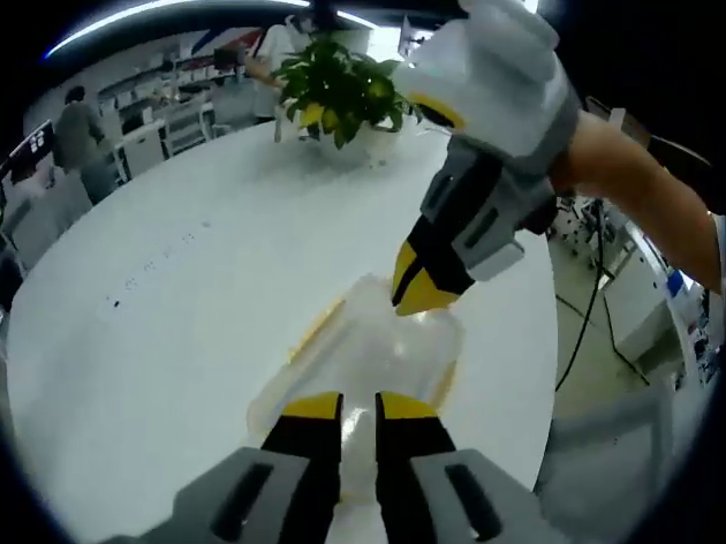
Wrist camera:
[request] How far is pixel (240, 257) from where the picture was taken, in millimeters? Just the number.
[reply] 313
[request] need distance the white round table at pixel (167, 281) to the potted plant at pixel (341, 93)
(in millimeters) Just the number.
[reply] 460
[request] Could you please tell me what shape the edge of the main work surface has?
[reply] The edge of the main work surface is curved and rounded.
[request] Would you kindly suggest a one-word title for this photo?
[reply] Robotics
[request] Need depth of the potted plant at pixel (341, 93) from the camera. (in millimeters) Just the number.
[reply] 395
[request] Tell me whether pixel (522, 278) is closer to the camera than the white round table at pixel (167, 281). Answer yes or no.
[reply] No.
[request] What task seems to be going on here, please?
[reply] Handling a translucent object with grippers
